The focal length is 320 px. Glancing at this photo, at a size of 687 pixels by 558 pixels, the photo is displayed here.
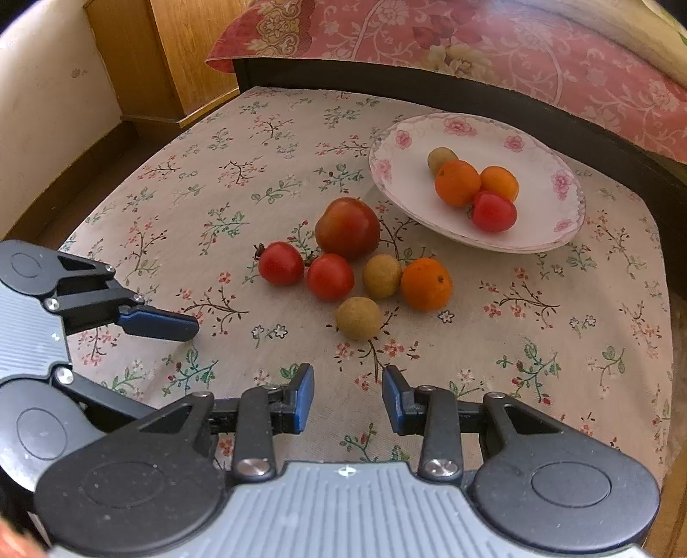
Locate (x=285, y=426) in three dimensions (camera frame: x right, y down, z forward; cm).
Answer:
(-2.0, 4.2, 9.8)

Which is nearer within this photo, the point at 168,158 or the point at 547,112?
the point at 547,112

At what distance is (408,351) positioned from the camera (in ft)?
0.61

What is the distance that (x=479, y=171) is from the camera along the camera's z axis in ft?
0.85

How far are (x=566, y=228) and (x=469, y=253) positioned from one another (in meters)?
0.08

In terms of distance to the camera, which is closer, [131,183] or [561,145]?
[561,145]

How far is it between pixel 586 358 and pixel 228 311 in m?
0.25

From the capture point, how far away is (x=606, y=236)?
217 mm

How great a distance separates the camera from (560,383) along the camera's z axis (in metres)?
0.16

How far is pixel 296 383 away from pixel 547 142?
367 millimetres

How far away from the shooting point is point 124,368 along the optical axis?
188 millimetres

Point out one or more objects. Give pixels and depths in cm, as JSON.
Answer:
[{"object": "plate", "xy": [571, 202], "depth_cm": 20.8}, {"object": "bench", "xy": [223, 142], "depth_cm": 32.9}]

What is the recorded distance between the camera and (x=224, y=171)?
29.4cm

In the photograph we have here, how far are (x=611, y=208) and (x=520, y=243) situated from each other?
158 millimetres

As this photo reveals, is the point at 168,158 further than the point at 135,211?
Yes

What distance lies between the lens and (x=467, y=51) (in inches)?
10.14

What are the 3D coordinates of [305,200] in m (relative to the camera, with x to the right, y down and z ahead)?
(-0.035, -0.083, 0.263)

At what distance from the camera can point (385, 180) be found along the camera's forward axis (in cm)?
23.2
